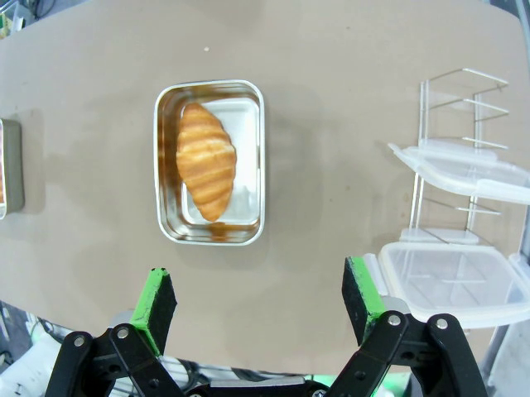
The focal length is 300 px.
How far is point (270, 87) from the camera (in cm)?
35.8
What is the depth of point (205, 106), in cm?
36.9
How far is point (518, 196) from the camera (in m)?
0.188
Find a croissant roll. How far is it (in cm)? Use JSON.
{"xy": [204, 149], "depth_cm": 33.6}
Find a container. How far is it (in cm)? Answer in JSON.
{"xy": [12, 198], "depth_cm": 39.2}
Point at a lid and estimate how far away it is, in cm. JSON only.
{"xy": [468, 281], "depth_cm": 27.3}
